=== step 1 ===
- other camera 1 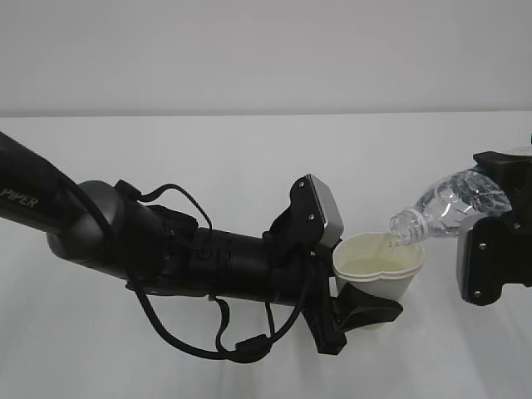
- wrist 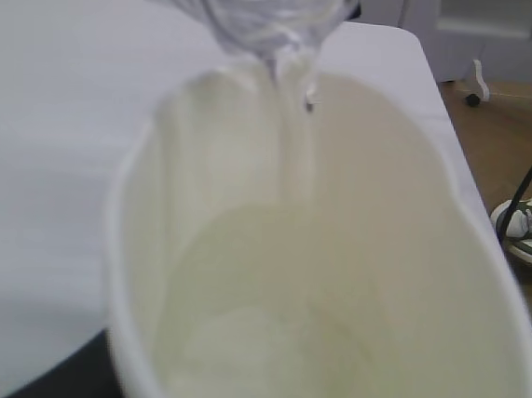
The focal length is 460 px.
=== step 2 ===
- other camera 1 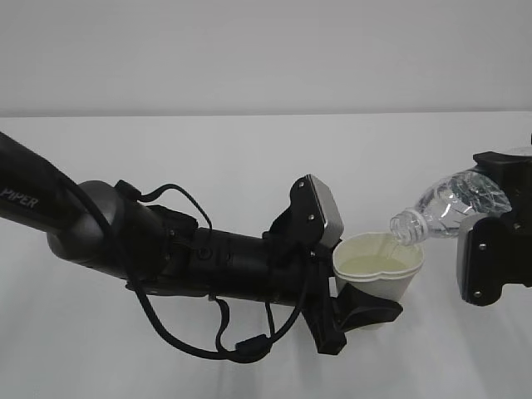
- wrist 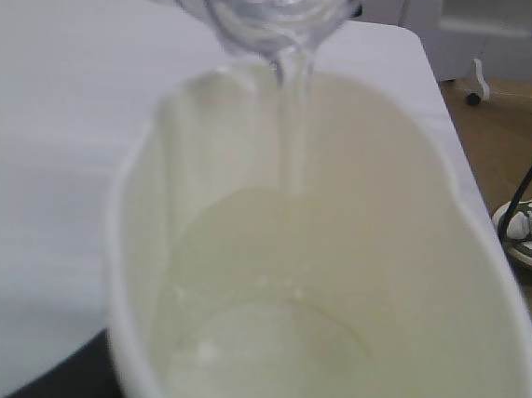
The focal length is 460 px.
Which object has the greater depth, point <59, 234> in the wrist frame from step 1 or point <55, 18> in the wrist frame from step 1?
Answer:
Point <55, 18> in the wrist frame from step 1.
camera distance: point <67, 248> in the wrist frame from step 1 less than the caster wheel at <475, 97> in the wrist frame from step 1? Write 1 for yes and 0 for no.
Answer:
1
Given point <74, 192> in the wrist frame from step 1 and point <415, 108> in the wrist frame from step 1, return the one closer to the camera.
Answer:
Point <74, 192> in the wrist frame from step 1.
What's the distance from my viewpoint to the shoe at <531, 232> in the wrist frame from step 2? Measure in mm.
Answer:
1100 mm.
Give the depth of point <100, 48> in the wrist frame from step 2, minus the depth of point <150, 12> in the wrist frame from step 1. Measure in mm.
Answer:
-65 mm.
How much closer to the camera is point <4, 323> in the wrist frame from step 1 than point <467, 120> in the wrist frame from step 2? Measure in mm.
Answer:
1398 mm.
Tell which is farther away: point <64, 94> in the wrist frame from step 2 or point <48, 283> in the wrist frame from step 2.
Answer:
Point <64, 94> in the wrist frame from step 2.
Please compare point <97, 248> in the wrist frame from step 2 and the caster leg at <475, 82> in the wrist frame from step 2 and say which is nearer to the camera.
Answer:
Point <97, 248> in the wrist frame from step 2.
